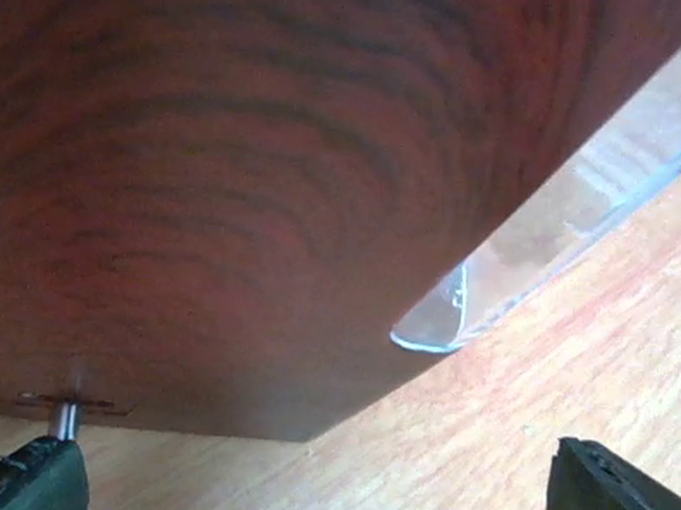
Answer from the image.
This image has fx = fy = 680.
> What's the length of the vector from the spot at (265, 498) to the spot at (195, 400) in meters?
Approx. 0.037 metres.
> What's the length of the vector from the spot at (155, 133) to the spot at (680, 328) in meters?
Approx. 0.215 metres.
> What's the length of the vector from the spot at (265, 256) to the spot at (566, 498) in meters?
Approx. 0.052 metres.
> depth of the spot at (143, 157)
Give it in meters.
Approx. 0.064 metres.
> How much extra depth does the spot at (566, 498) have over the spot at (155, 133) in meters?
Approx. 0.029 metres.
> The spot at (195, 400) — depth in meters?
Approx. 0.124 metres.
